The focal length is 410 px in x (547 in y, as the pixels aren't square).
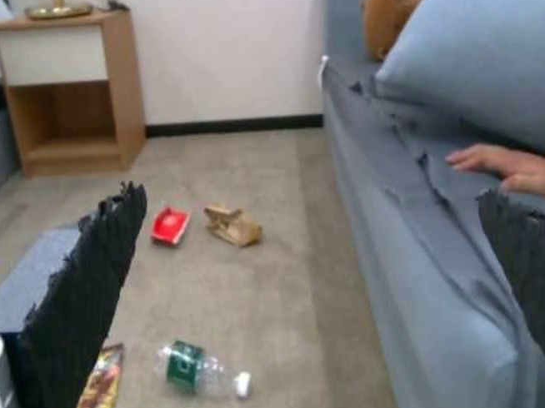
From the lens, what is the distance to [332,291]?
0.97 metres

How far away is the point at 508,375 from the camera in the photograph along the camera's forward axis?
366 mm

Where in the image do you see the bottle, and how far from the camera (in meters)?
(199,369), 0.733 meters

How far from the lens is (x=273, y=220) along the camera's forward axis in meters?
1.24

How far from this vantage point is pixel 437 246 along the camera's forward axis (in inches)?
19.81

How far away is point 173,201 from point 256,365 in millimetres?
685

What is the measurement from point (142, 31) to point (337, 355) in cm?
141.5

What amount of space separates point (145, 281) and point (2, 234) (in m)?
0.56

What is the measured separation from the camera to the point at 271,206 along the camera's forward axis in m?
1.32

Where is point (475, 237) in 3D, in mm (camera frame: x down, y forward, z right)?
(31, 491, 248)

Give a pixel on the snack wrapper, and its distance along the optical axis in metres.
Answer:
(93,398), 0.753 metres

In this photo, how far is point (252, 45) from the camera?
1.77 meters

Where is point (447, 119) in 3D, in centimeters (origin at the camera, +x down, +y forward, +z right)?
(-13.5, 85.1, 37.1)

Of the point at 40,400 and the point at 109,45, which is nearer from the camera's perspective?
the point at 40,400

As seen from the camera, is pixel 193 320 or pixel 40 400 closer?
pixel 40 400

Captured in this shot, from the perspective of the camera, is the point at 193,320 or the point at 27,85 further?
the point at 27,85

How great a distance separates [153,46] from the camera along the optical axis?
177.4cm

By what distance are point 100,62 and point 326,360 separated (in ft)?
3.81

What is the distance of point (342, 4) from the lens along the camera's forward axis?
5.189ft
